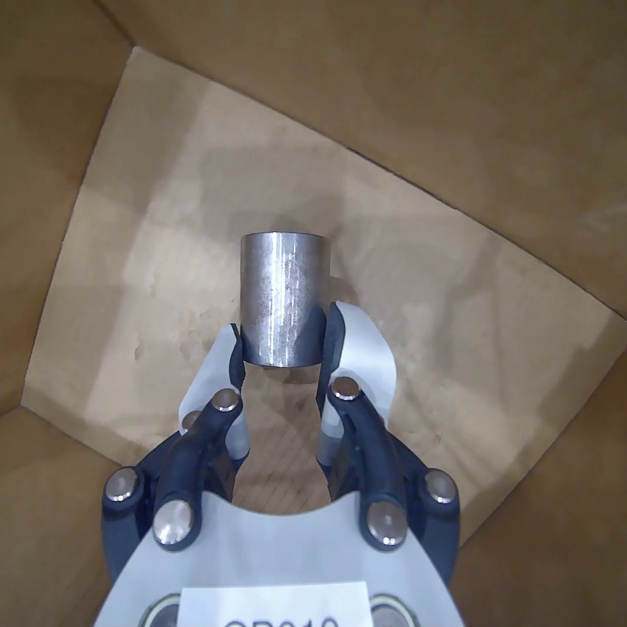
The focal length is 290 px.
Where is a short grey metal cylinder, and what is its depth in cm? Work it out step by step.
Pixel: (285, 268)
Opposite edges: (283, 367), (286, 232)
Apparent size = sqrt((286 - 283)**2 + (367 - 232)**2) = 135 px
Real size ~ 4.9 cm
Distance = focal length * real size / apparent size = 290 * 4.9 / 135 = 10.5 cm
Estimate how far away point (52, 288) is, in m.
0.15
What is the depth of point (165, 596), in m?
0.05
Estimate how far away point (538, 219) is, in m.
0.10
